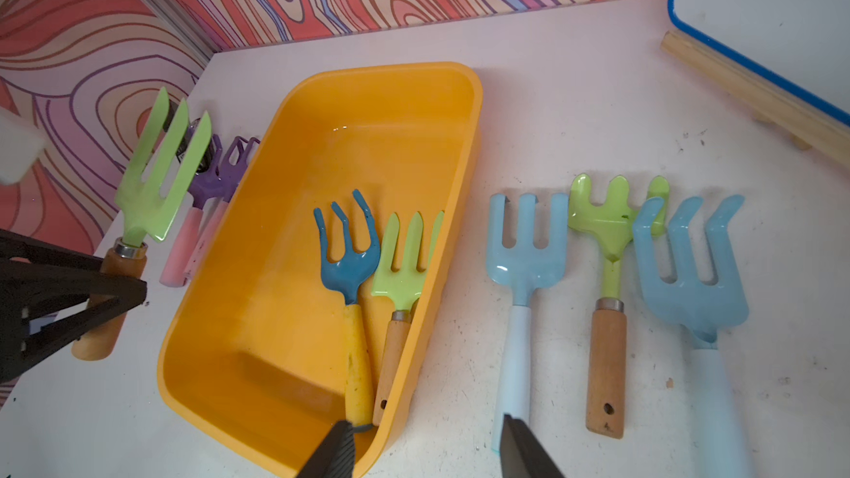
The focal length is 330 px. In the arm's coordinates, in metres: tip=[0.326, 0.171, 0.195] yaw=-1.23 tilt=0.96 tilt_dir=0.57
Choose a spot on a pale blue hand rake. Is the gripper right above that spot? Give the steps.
Pale blue hand rake: at (693, 304)
Going straight down, the gripper lands at: (504, 430)
Gap right in the picture ≈ 0.143 m
Gap up in the picture ≈ 0.077 m
Picture right, in the arm's axes = (cos(yaw), sin(yaw)) = (cos(-1.23), sin(-1.23)) = (0.334, -0.942)
Picture up, in the arm's axes = (-sin(yaw), cos(yaw)) = (0.942, 0.334)
Move = gap right × picture right + gap up × picture up = 0.143 × (0.334, -0.942) + 0.077 × (0.942, 0.334) = (0.120, -0.109) m
New position = tip + move = (0.326, 0.171) + (0.120, -0.109) = (0.446, 0.062) m
Distance to move = √(0.120² + (-0.109)²) = 0.162 m
Lined up (within 0.02 m)? 0.162 ≥ 0.02, so no
